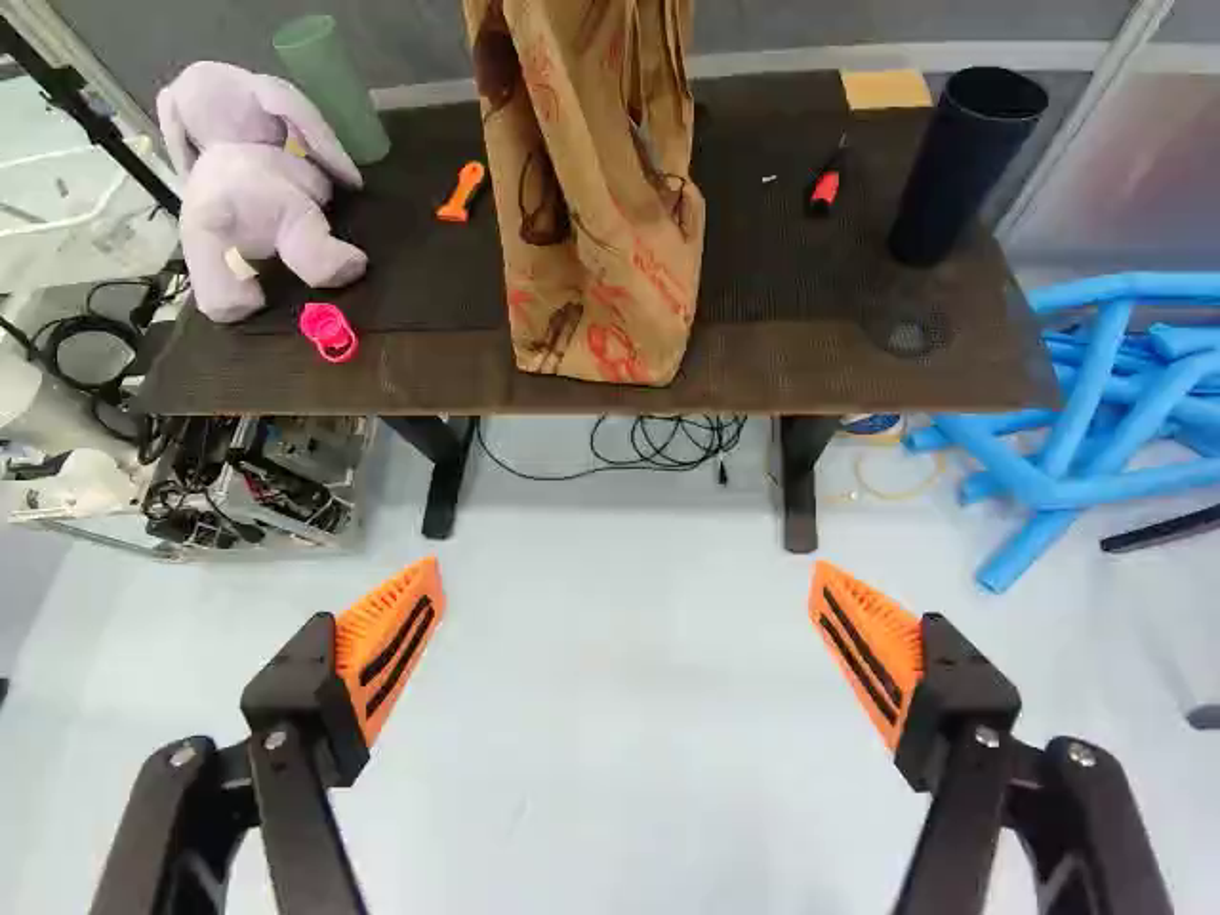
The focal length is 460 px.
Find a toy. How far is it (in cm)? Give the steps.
Position in the image: (256, 153)
Endpoints: (183, 197), (353, 165)
Size in pixels = √((353 − 183)² + (197 − 165)²) = 173 px
Physical size ≈ 21.7 cm
Distance from the camera = focal length × physical size ÷ size in pixels = 460 × 21.7 ÷ 173 = 57.7 cm
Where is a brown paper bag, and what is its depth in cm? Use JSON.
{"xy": [595, 75], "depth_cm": 30.7}
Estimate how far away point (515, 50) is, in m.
0.240
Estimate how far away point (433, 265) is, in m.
0.617
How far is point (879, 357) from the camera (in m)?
0.488
